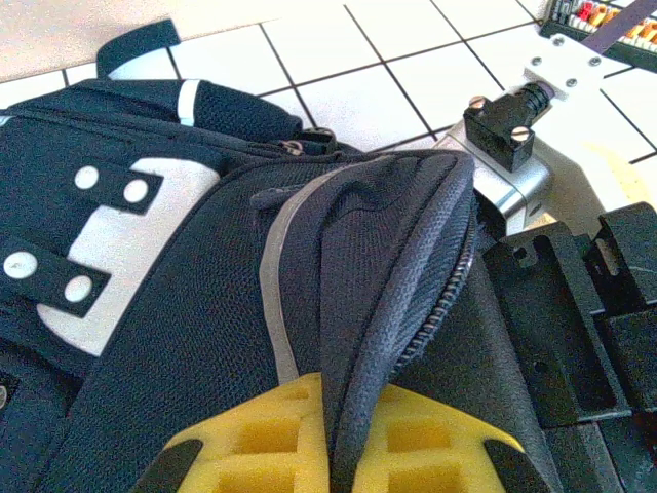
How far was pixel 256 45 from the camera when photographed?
1.369 ft

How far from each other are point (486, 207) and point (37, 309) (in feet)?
0.73

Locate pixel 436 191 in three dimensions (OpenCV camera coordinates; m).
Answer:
(0.022, -0.012, 0.081)

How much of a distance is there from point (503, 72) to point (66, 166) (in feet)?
1.35

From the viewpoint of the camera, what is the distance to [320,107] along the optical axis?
38.8 cm

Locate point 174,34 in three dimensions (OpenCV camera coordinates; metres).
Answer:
(-0.153, -0.214, 0.402)

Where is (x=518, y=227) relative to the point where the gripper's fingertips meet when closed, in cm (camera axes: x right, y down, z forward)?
(6.9, -4.2, 5.4)

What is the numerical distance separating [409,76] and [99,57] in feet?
1.00

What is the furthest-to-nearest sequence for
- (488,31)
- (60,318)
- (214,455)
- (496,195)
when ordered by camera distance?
(488,31) → (60,318) → (496,195) → (214,455)

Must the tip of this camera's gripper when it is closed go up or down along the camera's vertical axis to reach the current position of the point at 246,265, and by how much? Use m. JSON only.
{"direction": "up", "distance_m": 0.028}

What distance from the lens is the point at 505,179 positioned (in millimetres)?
140

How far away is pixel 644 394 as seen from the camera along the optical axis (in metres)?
0.09

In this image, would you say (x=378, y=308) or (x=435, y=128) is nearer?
(x=378, y=308)

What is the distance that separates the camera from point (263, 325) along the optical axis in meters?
0.15

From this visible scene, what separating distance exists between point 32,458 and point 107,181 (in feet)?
0.47

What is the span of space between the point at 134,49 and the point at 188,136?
22.4cm

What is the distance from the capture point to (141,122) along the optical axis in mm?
249

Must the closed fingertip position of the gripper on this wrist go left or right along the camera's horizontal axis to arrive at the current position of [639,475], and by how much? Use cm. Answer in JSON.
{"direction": "right", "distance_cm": 7.7}

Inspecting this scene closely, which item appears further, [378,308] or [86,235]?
[86,235]

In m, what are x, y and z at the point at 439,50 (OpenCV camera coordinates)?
(0.121, -0.212, 0.432)

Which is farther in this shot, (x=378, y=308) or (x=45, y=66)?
(x=45, y=66)

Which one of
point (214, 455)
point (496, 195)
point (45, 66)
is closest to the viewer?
point (214, 455)

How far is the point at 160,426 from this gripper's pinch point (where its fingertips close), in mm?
93

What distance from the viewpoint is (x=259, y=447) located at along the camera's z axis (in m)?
0.07

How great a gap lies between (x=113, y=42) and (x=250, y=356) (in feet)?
1.25

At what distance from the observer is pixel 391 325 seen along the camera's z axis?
0.222 feet

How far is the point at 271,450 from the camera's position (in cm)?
7.0
